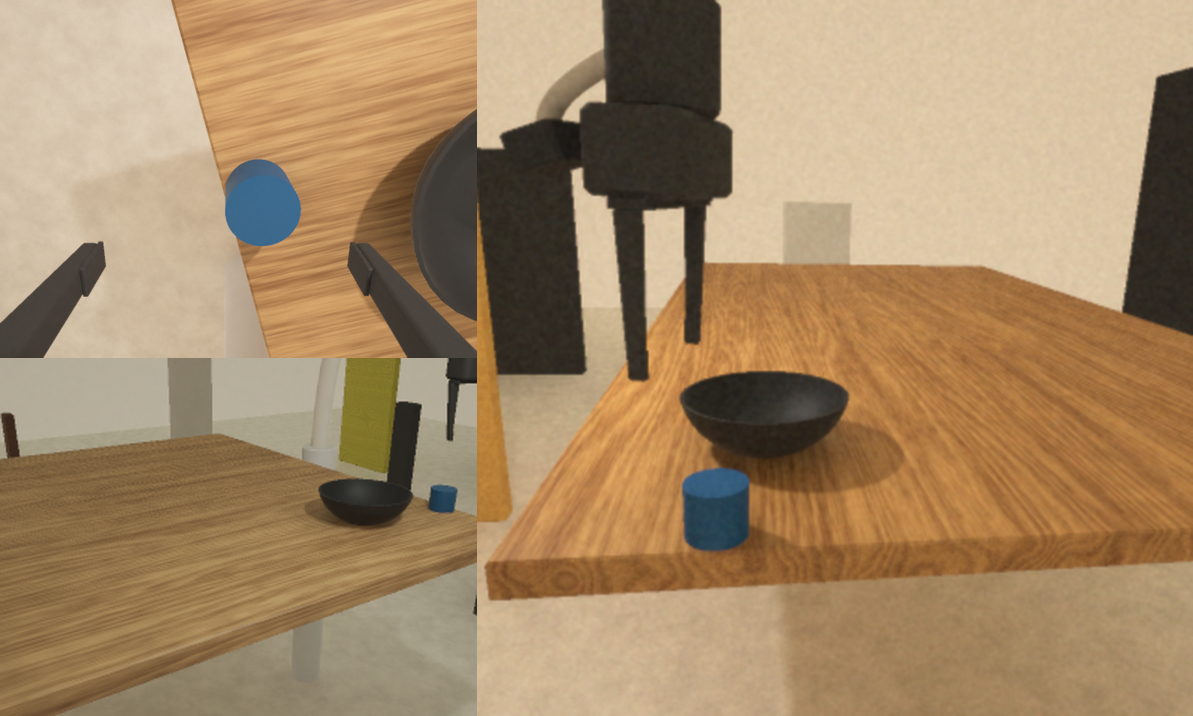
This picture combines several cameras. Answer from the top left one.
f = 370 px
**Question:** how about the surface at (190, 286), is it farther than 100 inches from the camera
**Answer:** no

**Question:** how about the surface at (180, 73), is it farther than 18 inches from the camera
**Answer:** yes

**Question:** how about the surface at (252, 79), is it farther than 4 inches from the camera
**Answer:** yes

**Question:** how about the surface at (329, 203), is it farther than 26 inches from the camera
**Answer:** no

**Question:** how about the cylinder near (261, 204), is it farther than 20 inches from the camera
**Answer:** no

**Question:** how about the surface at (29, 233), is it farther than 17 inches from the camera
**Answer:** yes

